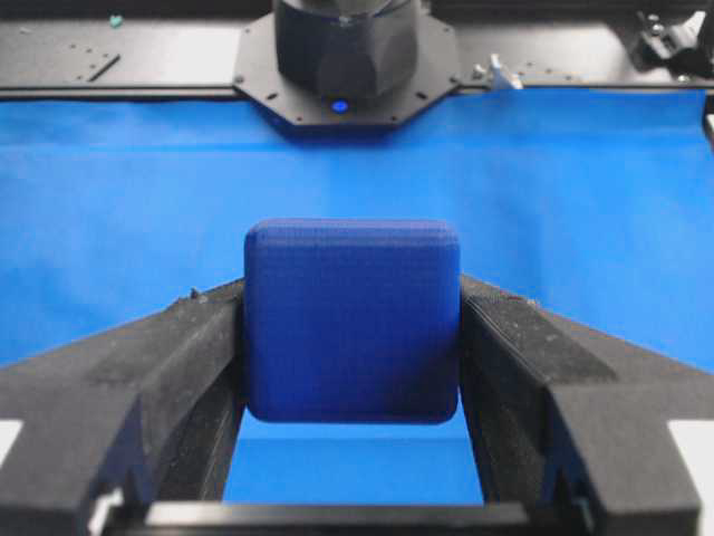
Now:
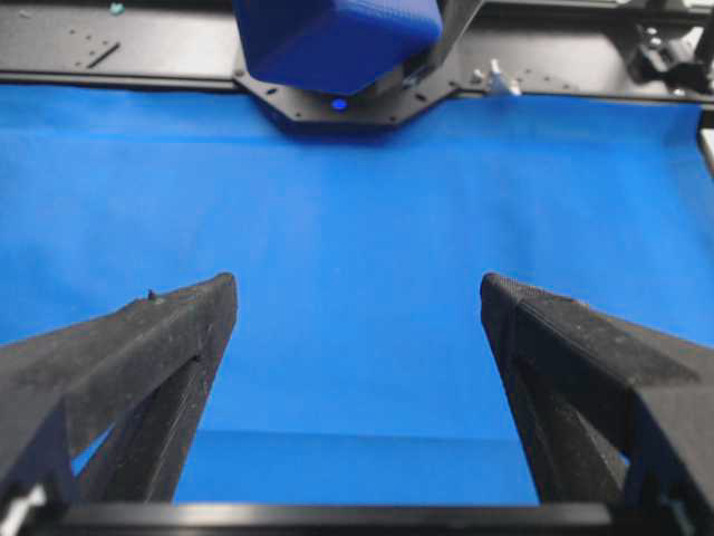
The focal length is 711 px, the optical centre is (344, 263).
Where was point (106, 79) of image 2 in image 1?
[108, 92]
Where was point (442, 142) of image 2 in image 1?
[444, 140]
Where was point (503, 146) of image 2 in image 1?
[506, 142]
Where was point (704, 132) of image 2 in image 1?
[709, 118]
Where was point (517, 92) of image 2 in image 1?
[518, 85]
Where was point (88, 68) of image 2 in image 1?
[89, 82]
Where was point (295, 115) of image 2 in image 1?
[296, 119]
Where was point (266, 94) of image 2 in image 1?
[266, 99]
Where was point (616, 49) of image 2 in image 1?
[617, 38]
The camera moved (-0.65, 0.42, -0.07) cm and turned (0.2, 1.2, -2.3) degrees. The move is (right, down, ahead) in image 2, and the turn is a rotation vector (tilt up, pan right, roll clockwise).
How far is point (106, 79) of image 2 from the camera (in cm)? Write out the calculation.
Match in image 1: (108, 92)
Lens distortion: small
Without the rotation = (108, 92) rotated by (-0.2, -1.2, 2.3) degrees = (99, 84)
Disparity in x = 99 - 106 = -7 px, too small to triangulate
Depth by eye ≈ 60.6 cm
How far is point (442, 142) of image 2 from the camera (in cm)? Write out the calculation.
Match in image 1: (444, 140)
Lens distortion: small
Without the rotation = (444, 140) rotated by (-0.2, -1.2, 2.3) degrees = (434, 147)
Disparity in x = 434 - 442 = -8 px, too small to triangulate
Depth by eye ≈ 58.8 cm
